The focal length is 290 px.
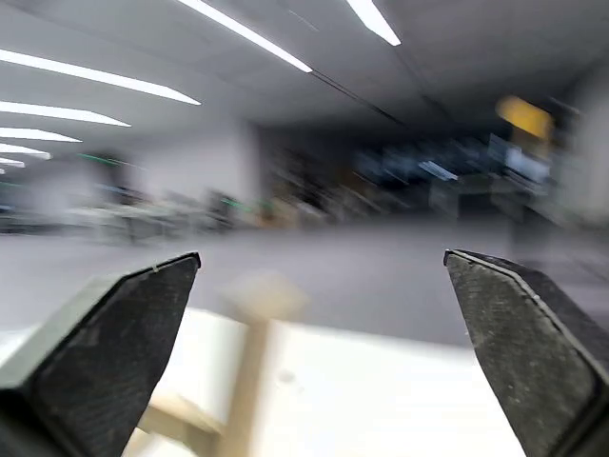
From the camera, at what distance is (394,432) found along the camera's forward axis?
12.56 inches

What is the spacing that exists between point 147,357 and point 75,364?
2.1 centimetres

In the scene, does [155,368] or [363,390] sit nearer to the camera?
[155,368]

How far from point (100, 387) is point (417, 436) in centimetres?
34.6

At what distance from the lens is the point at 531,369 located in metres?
0.06

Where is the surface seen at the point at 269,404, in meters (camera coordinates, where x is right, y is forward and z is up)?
(-0.057, 0.382, -0.212)

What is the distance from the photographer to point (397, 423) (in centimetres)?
33.0

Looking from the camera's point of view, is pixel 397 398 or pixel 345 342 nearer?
pixel 397 398

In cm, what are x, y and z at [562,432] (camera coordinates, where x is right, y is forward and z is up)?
(4.9, 5.5, -3.7)

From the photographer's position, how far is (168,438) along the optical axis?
30.8 cm

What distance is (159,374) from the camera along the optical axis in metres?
0.07

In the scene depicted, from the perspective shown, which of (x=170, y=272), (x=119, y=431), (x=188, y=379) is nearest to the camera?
(x=119, y=431)

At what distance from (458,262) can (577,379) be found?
45 millimetres

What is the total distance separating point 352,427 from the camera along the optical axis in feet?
1.09

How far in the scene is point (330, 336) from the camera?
0.53 m

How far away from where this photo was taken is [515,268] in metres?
0.07

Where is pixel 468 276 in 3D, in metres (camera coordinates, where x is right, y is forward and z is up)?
(0.047, 0.087, -0.010)

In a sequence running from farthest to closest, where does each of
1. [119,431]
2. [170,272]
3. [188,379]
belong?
1. [188,379]
2. [170,272]
3. [119,431]

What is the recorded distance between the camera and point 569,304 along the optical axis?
6.1 cm

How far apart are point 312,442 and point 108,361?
0.33 meters

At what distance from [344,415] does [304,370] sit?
10.7 cm

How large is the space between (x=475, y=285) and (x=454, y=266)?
12 mm

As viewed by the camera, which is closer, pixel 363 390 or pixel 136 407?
pixel 136 407
